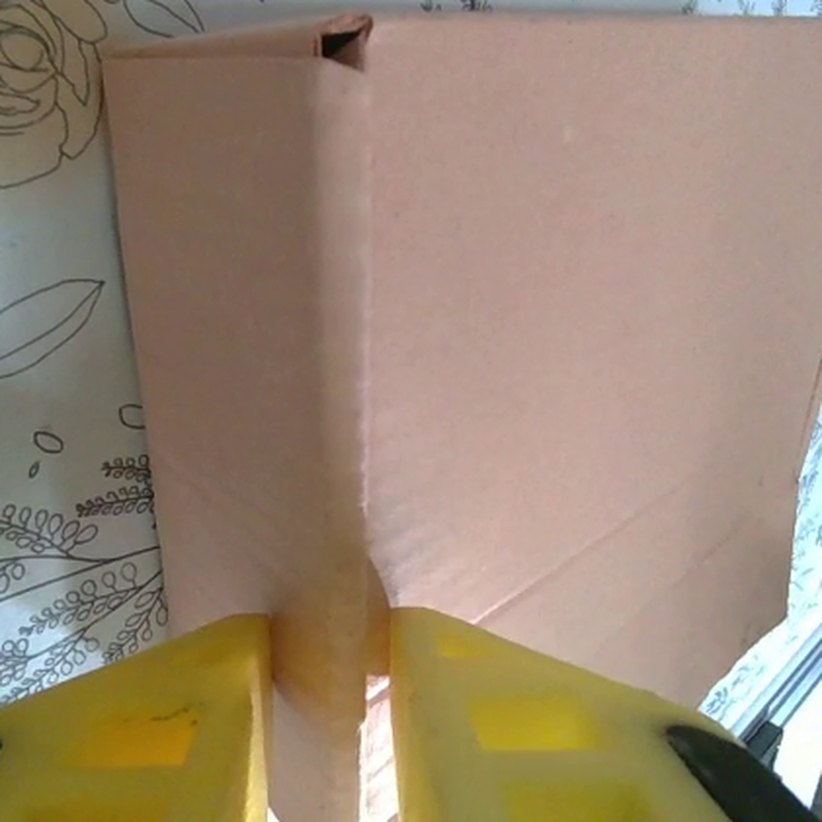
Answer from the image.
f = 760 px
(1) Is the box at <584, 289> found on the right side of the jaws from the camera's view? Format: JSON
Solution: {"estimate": true}
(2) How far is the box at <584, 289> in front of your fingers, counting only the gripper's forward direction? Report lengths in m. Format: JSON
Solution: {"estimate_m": 0.020}
